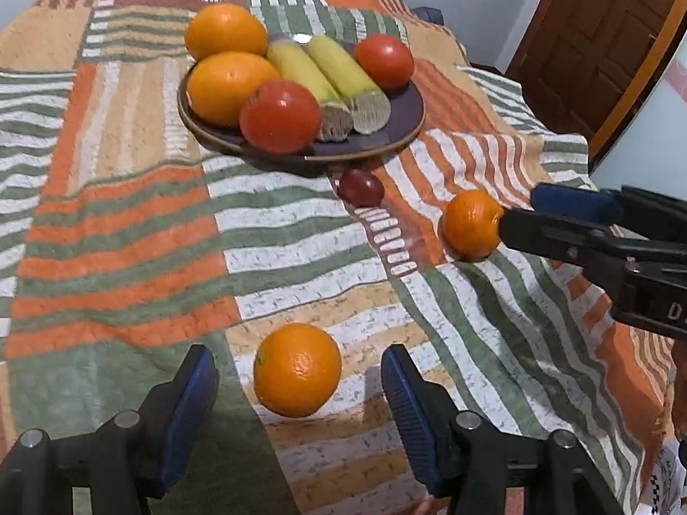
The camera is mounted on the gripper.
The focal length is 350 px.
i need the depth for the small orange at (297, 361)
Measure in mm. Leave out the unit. 115
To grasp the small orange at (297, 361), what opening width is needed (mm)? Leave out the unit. 31
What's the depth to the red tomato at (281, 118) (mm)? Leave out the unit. 171
